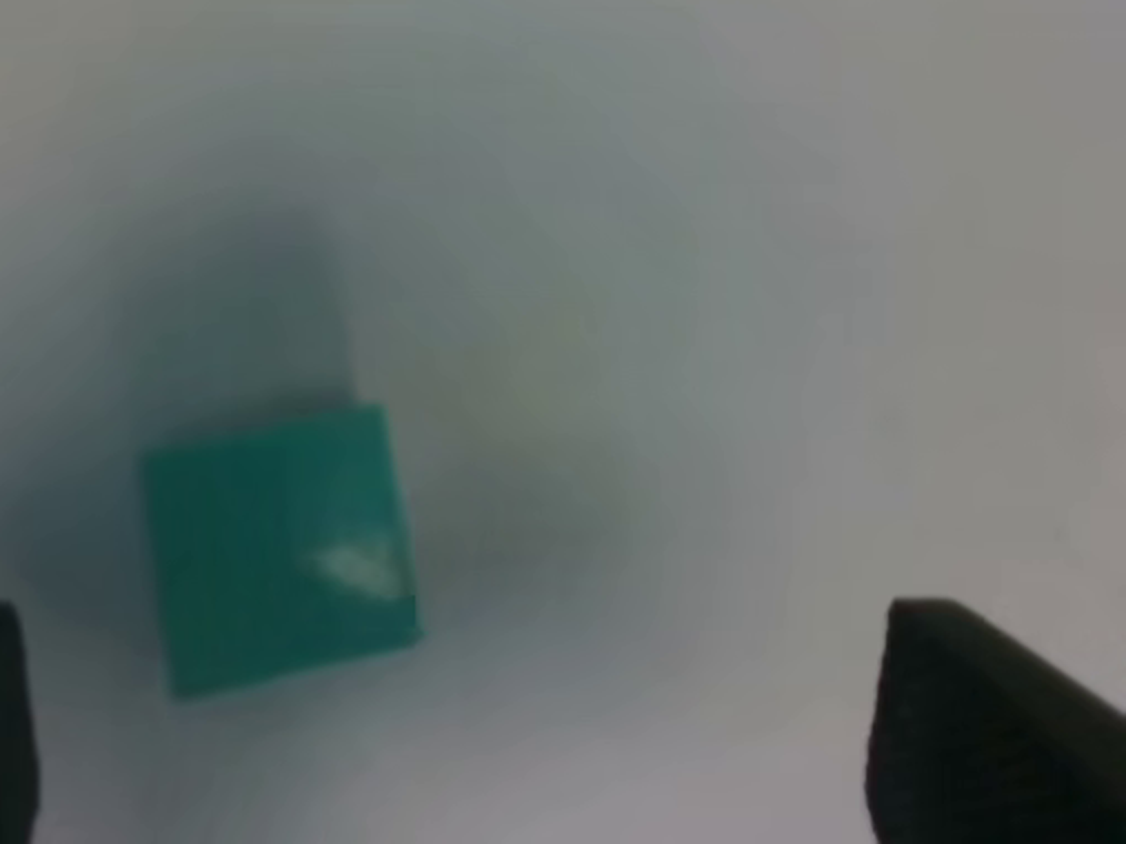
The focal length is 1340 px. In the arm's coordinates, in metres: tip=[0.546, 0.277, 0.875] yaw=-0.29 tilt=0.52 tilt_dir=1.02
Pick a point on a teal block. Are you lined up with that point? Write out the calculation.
Teal block: pixel (274, 523)
Spot straight below the gripper: (361, 560)
Gap right in the image: about -0.014 m
Gap up in the image: about 0.006 m
Image right, in the arm's axes = (cos(yaw), sin(yaw)) = (cos(-0.29), sin(-0.29)) = (0.958, -0.286)
Image up, in the arm's axes = (-sin(yaw), cos(yaw)) = (0.286, 0.958)
Move = gap right * image right + gap up * image up = -0.014 * (0.958, -0.286) + 0.006 * (0.286, 0.958) = (-0.012, 0.010) m
New position = tip + move = (0.546, 0.277) + (-0.012, 0.010) = (0.534, 0.287) m
Length of the move = sqrt((-0.012)^2 + 0.010^2) = 0.016 m
Lined up (within 0.02 m)? 0.016 < 0.02, so yes
